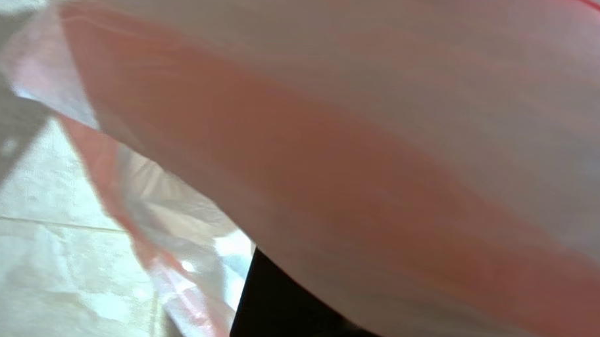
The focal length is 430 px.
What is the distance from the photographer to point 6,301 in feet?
1.371

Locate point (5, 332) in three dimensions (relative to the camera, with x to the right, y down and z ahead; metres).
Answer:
(-0.291, 0.161, 0.432)

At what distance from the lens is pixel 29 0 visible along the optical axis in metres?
0.311

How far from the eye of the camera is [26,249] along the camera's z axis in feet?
1.300

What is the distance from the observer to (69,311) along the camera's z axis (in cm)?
43.0

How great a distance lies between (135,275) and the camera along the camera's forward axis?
0.421m

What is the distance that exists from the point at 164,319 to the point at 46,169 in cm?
18.9

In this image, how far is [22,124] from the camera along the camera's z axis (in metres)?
0.348

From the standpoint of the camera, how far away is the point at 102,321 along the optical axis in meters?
0.439

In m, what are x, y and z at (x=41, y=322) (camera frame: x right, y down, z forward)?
(-0.256, 0.153, 0.432)

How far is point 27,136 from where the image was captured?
35.3cm

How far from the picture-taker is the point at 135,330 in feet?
1.470

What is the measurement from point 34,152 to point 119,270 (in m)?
0.134

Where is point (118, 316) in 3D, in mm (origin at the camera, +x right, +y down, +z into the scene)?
(-182, 148, 438)
